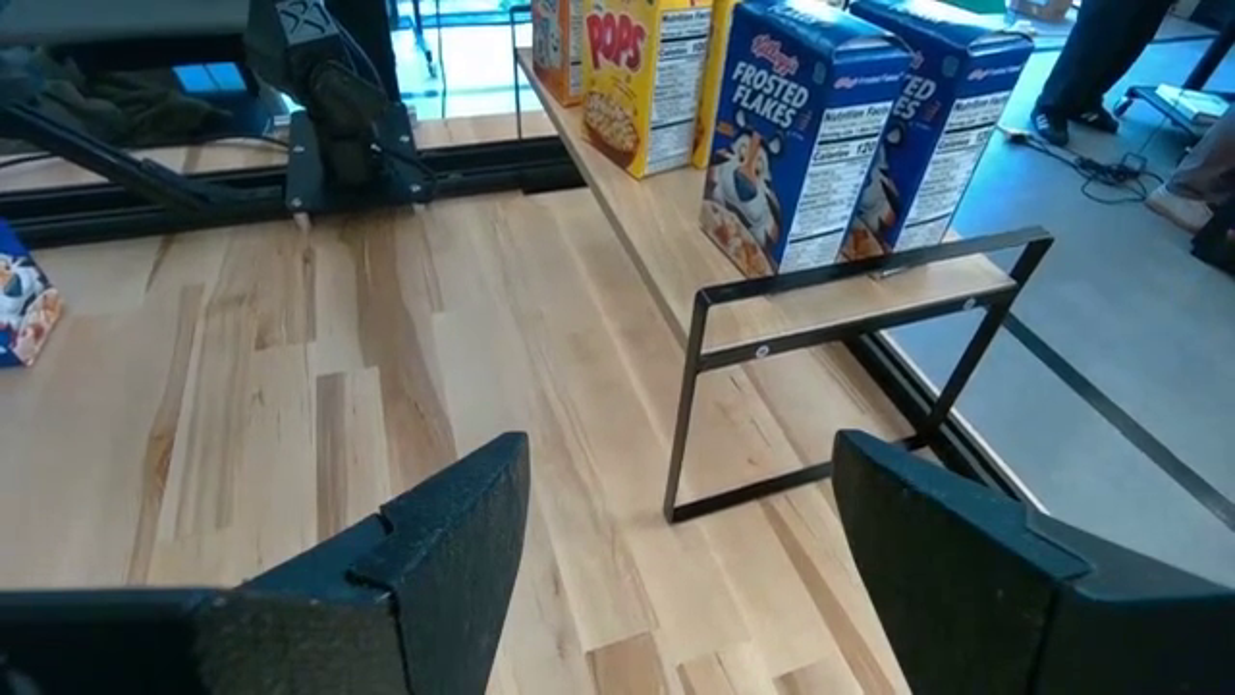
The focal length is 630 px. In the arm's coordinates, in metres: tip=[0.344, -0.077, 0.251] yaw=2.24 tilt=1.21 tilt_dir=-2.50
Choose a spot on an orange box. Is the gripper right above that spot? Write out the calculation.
Orange box: at (568, 78)
Going straight down, the gripper lands: below the picture
Offset right in the picture ≈ -0.053 m
Offset up in the picture ≈ 0.405 m
Picture right, in the arm's axes = (cos(yaw), sin(yaw)) = (cos(2.24), sin(2.24)) = (-0.620, 0.784)
Picture up, in the arm's axes = (-sin(yaw), cos(yaw)) = (-0.784, -0.620)
Move = offset right × picture right + offset up × picture up = -0.053 × (-0.620, 0.784) + 0.405 × (-0.784, -0.620) = (-0.285, -0.293) m
New position = tip + move = (0.344, -0.077) + (-0.285, -0.293) = (0.059, -0.370) m
Length of the move = √((-0.285)² + (-0.293)²) = 0.409 m
Lined up (within 0.02 m)? 0.409 ≥ 0.02, so no
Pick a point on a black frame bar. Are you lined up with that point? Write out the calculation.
Black frame bar: at (940, 433)
Going straight down, the gripper lands: below the picture
Offset right in the picture ≈ 0.221 m
Offset up in the picture ≈ 0.220 m
Picture right, in the arm's axes = (cos(yaw), sin(yaw)) = (cos(2.24), sin(2.24)) = (-0.620, 0.784)
Picture up, in the arm's axes = (-sin(yaw), cos(yaw)) = (-0.784, -0.620)
Move = offset right × picture right + offset up × picture up = 0.221 × (-0.620, 0.784) + 0.220 × (-0.784, -0.620) = (-0.309, 0.037) m
New position = tip + move = (0.344, -0.077) + (-0.309, 0.037) = (0.035, -0.040) m
Length of the move = √((-0.309)² + 0.037²) = 0.311 m
Lined up (within 0.02 m)? 0.311 ≥ 0.02, so no
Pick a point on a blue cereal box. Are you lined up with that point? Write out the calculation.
Blue cereal box: at (971, 56)
Going straight down, the gripper lands: below the picture
Offset right in the picture ≈ 0.131 m
Offset up in the picture ≈ 0.204 m
Picture right, in the arm's axes = (cos(yaw), sin(yaw)) = (cos(2.24), sin(2.24)) = (-0.620, 0.784)
Picture up, in the arm's axes = (-sin(yaw), cos(yaw)) = (-0.784, -0.620)
Move = offset right × picture right + offset up × picture up = 0.131 × (-0.620, 0.784) + 0.204 × (-0.784, -0.620) = (-0.241, -0.024) m
New position = tip + move = (0.344, -0.077) + (-0.241, -0.024) = (0.103, -0.101) m
Length of the move = √((-0.241)² + (-0.024)²) = 0.242 m
Lined up (within 0.02 m)? 0.242 ≥ 0.02, so no
